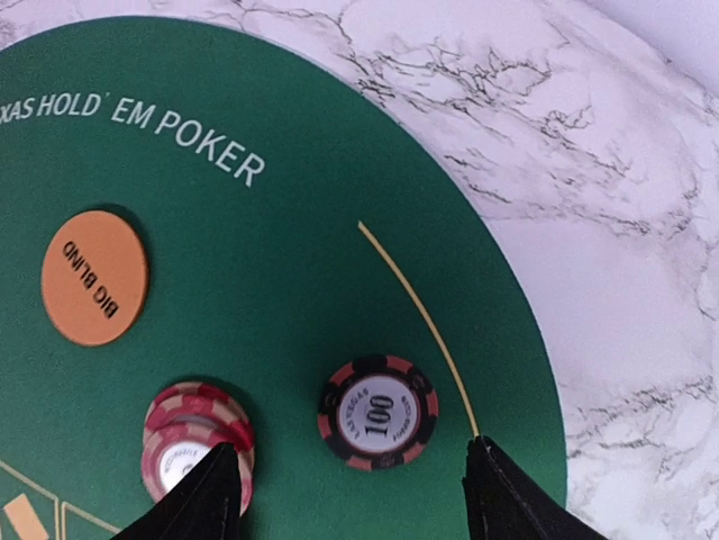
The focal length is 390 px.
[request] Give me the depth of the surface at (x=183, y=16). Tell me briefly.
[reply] The surface at (x=183, y=16) sits 5.4 inches from the camera.
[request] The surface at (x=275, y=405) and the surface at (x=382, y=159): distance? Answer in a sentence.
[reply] Measured in 3D, the distance from the surface at (x=275, y=405) to the surface at (x=382, y=159) is 3.6 inches.
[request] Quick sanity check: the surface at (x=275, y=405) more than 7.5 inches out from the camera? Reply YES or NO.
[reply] NO
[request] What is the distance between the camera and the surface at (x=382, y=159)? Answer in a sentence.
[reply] From where the picture was taken, the surface at (x=382, y=159) is about 5.2 inches away.
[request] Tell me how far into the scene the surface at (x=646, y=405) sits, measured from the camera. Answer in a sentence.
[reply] Looking through the camera, the surface at (x=646, y=405) is about 5.2 inches away.
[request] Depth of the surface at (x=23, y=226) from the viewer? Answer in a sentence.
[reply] The distance between the camera and the surface at (x=23, y=226) comes out to 4.8 inches.
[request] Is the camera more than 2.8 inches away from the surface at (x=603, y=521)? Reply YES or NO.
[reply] YES
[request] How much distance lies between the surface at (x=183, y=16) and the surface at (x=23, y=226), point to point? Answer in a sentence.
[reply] The Euclidean distance from the surface at (x=183, y=16) to the surface at (x=23, y=226) measures 4.5 inches.
